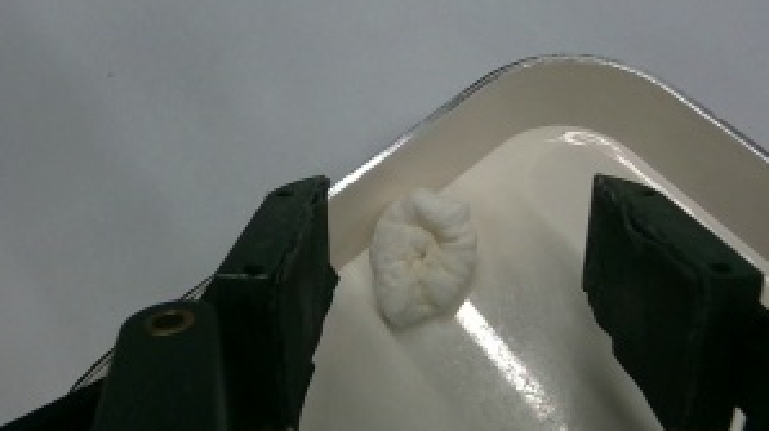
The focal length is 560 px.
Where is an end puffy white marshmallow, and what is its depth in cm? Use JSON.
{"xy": [424, 251], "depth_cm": 11.3}
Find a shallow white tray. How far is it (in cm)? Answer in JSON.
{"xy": [483, 398], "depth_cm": 10.9}
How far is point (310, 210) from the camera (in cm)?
8.4
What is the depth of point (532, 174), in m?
0.13
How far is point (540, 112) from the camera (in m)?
0.13
